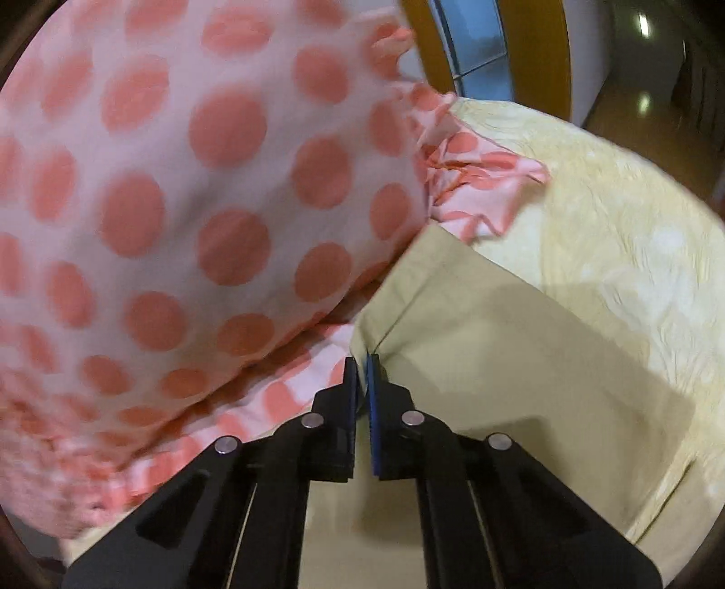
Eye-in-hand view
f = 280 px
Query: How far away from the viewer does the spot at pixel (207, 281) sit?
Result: 9.0 centimetres
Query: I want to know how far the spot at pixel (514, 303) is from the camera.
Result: 10.3 centimetres
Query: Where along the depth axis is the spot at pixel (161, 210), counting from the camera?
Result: 7.2 centimetres
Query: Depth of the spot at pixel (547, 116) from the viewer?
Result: 16.0 centimetres
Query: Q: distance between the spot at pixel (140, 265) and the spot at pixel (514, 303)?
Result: 14.4 centimetres
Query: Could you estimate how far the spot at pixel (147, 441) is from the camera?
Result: 12.9 centimetres
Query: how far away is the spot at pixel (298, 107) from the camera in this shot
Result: 8.1 centimetres
